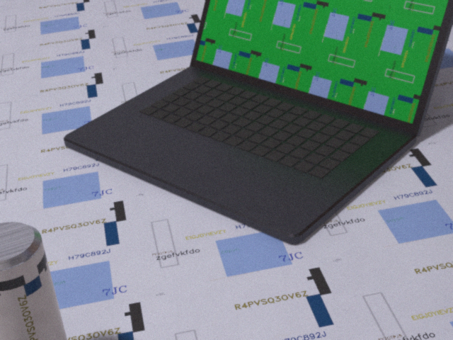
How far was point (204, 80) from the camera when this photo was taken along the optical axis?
101.4 cm

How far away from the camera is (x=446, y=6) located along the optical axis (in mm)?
845

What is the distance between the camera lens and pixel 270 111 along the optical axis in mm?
931

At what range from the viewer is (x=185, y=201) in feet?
2.66

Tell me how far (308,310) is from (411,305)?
84mm

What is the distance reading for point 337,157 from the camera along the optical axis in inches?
32.86

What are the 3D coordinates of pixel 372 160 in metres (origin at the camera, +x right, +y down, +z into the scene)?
(0.151, -0.010, 0.827)

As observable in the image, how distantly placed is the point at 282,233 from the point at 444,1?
1.037 feet

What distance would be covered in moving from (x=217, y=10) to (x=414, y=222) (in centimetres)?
42.1

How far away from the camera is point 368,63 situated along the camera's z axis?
89.9cm

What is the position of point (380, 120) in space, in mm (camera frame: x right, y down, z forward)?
(172, -56, 890)

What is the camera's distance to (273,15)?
3.205 feet

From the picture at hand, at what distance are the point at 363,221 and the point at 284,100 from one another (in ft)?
0.79

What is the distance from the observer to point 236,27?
1011 mm

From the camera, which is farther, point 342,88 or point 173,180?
point 342,88

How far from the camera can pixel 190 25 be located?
3.962 feet

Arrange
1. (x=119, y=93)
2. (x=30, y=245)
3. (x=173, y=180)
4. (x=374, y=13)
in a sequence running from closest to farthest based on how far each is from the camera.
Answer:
(x=30, y=245) → (x=173, y=180) → (x=374, y=13) → (x=119, y=93)

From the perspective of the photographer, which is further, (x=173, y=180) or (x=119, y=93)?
(x=119, y=93)

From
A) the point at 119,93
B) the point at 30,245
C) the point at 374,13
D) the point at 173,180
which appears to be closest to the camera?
the point at 30,245

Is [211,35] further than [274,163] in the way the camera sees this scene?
Yes

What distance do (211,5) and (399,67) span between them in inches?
11.11

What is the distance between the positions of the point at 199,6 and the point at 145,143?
17.49 inches

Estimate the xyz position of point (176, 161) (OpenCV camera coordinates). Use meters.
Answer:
(-0.053, -0.009, 0.854)
